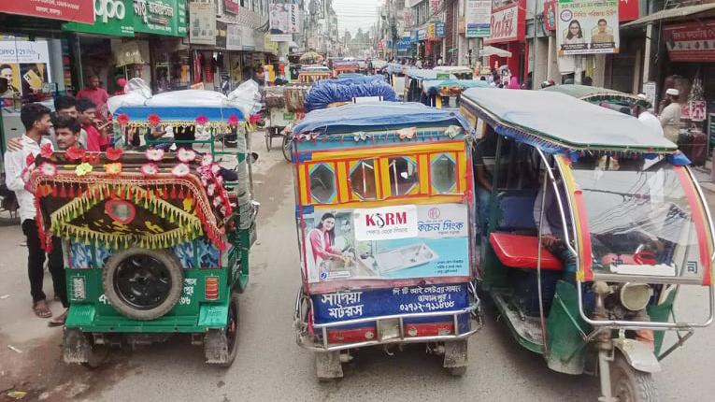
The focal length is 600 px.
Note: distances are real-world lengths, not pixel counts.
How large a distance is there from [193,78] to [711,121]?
19.4 m

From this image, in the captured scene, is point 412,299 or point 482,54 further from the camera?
point 482,54

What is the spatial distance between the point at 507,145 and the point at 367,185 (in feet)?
9.89

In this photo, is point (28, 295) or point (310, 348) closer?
point (310, 348)

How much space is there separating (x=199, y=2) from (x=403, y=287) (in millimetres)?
19621

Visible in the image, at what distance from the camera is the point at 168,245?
464cm

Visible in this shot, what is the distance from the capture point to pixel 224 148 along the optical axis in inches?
331

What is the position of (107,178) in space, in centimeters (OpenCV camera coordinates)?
(-182, -17, 440)

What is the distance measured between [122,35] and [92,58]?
6.68 feet

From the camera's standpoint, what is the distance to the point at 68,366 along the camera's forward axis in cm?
523

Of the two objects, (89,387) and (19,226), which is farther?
(19,226)

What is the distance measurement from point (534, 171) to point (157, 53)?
17422 millimetres

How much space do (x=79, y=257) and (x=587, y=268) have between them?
12.7 feet

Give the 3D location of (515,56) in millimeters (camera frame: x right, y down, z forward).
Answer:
(7788, -7120, 29828)

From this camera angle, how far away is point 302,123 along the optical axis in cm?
469

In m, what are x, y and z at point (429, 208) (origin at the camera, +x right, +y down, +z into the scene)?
(0.55, 0.05, 4.65)

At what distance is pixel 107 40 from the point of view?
16859 mm

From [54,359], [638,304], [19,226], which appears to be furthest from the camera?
[19,226]

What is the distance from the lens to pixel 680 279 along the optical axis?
409 cm

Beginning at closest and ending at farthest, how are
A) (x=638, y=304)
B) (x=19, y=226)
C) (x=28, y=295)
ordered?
(x=638, y=304) → (x=28, y=295) → (x=19, y=226)

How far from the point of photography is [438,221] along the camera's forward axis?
184 inches

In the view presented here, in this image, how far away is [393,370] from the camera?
517cm

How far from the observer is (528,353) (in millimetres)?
5465
